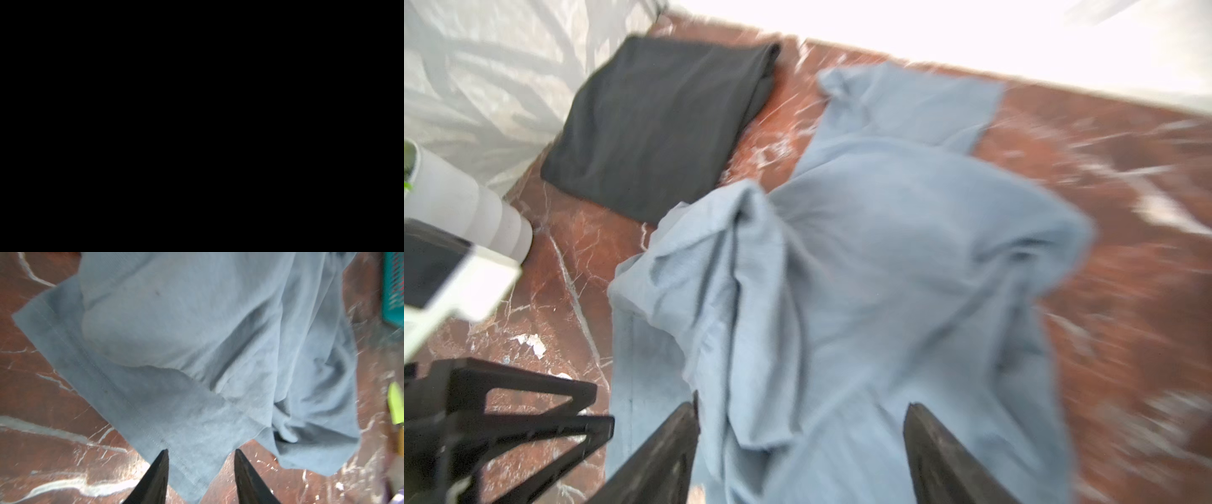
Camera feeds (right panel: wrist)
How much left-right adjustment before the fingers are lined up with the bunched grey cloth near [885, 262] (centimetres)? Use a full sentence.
Laterally, the bunched grey cloth near [885, 262] lies away from the gripper tips by 8.0 centimetres to the right.
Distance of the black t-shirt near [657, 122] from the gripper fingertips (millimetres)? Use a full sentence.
The Euclidean distance from the gripper fingertips to the black t-shirt near [657, 122] is 358 millimetres.
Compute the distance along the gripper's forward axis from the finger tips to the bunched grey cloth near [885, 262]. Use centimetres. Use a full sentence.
In the pointing direction, the distance still to close between the jaws and the bunched grey cloth near [885, 262] is 15.9 centimetres.
